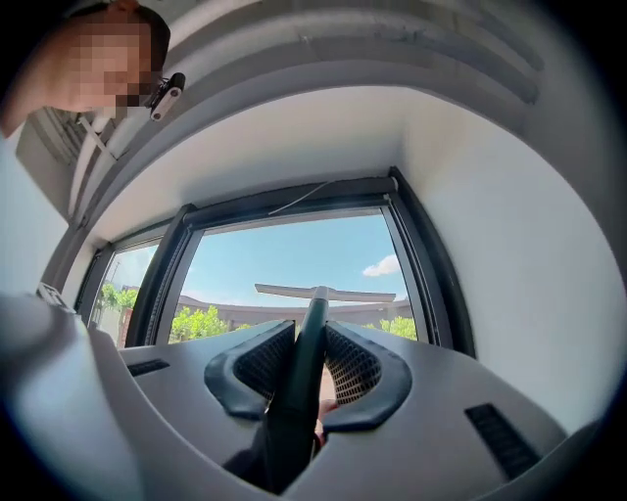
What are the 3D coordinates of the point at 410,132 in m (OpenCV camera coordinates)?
(0.283, -0.325, 0.304)

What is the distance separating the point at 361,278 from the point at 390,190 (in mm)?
287

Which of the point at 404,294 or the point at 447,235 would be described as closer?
the point at 447,235

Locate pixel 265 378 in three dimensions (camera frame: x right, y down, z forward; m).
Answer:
(-0.025, 0.074, 0.066)

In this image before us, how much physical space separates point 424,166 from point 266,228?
0.54 metres

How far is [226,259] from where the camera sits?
1.668ft

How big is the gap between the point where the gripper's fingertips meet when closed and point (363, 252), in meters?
0.37

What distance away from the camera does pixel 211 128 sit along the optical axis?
1.095ft

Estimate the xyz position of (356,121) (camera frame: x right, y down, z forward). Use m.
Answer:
(0.134, -0.367, 0.342)

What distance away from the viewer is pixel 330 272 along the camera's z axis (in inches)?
16.62

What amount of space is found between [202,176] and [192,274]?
1.287 feet

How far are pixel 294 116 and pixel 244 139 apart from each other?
6.74 inches

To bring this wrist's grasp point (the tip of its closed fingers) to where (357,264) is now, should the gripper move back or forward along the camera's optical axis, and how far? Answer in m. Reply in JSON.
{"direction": "forward", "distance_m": 0.312}

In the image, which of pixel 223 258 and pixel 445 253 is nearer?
pixel 445 253

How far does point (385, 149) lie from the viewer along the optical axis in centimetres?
40.5

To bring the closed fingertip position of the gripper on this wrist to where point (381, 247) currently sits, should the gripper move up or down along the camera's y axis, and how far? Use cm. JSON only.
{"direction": "up", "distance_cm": 5.6}

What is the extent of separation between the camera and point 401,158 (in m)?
0.39

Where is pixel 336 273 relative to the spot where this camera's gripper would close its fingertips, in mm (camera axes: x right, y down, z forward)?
(83, 21, 311)

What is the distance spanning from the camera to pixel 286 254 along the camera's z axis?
475 mm

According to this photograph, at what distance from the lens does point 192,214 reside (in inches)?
20.70

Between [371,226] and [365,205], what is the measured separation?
0.250ft

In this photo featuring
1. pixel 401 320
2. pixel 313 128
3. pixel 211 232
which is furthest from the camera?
pixel 211 232

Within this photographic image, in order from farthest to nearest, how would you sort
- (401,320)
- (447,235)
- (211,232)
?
1. (211,232)
2. (401,320)
3. (447,235)

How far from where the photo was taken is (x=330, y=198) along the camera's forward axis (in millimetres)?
442

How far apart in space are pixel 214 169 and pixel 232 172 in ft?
0.25

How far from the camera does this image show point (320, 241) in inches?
18.73

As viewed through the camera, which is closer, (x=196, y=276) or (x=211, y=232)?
(x=196, y=276)
